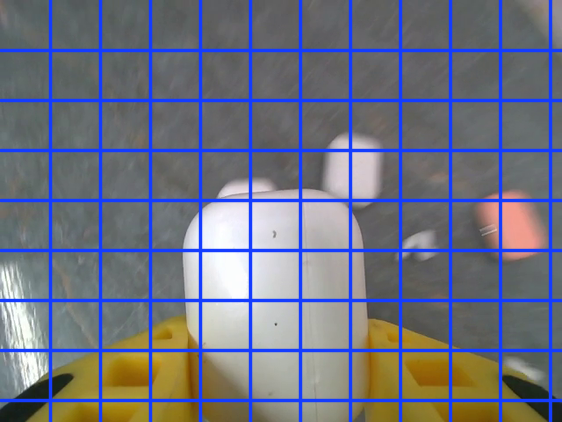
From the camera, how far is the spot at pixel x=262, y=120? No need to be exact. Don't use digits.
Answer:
Thirty centimetres
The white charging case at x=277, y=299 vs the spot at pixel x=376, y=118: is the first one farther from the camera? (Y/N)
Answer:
N
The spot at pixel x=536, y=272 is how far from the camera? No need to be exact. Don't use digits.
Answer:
Thirty-one centimetres
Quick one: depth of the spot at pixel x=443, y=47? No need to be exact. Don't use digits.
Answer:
Thirty-eight centimetres
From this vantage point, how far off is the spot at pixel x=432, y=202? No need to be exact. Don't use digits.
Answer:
Thirty-one centimetres
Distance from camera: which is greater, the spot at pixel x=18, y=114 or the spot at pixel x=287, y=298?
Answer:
The spot at pixel x=18, y=114
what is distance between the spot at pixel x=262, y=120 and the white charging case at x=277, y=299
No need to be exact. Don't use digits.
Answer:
Twenty-four centimetres
